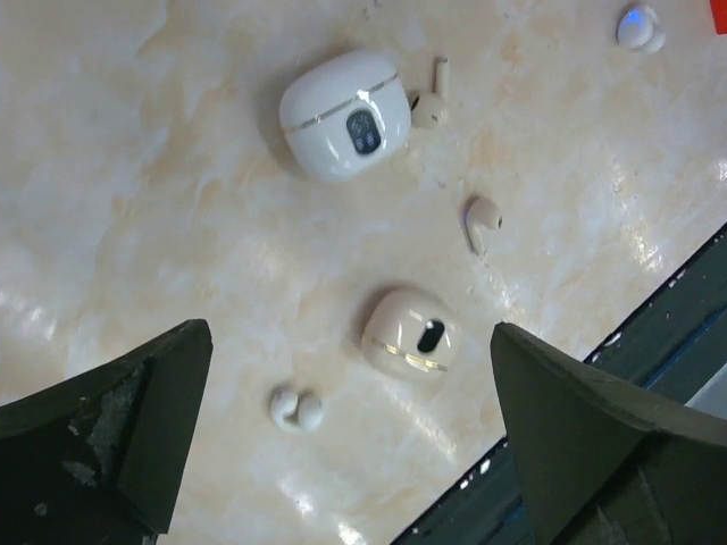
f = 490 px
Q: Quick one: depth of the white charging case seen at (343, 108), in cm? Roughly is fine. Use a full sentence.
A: The distance from the camera to the white charging case seen at (343, 108) is 19 centimetres.
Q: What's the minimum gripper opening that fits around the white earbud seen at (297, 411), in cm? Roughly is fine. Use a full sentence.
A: The width of the white earbud seen at (297, 411) is 3 centimetres.
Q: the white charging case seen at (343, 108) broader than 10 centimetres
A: No.
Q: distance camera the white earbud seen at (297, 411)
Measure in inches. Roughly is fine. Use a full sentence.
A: The white earbud seen at (297, 411) is at a depth of 10 inches.
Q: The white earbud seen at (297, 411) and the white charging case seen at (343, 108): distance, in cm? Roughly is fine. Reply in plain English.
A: Straight-line distance, the white earbud seen at (297, 411) to the white charging case seen at (343, 108): 15 centimetres.
